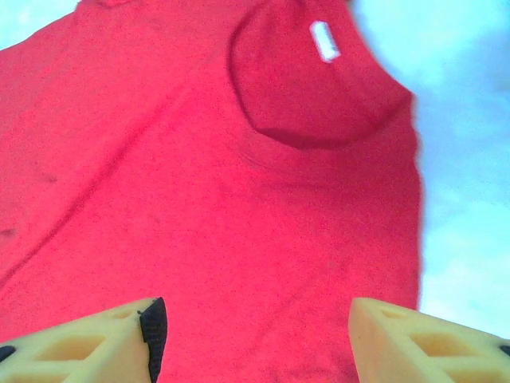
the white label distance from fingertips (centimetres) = 21
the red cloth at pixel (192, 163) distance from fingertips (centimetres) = 17
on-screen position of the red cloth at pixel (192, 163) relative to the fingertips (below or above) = above
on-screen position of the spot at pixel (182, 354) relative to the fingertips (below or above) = below
